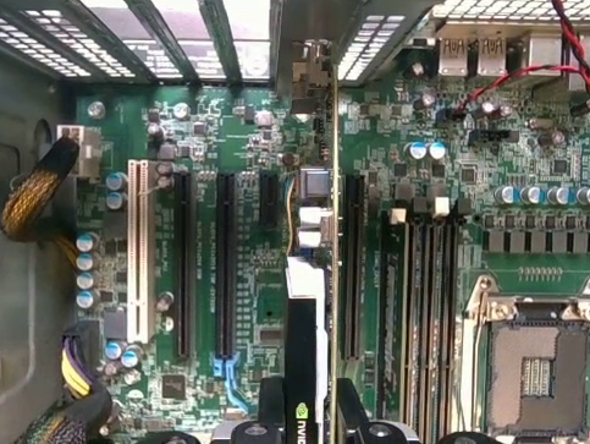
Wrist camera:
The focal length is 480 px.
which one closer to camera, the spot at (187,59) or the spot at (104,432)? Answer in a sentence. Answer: I'd say the spot at (187,59).
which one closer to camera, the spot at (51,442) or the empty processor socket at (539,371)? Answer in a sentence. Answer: I'd say the spot at (51,442).
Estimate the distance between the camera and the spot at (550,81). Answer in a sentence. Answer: It's 22.2 cm away.
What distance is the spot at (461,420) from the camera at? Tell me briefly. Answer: Roughly 24.6 cm.
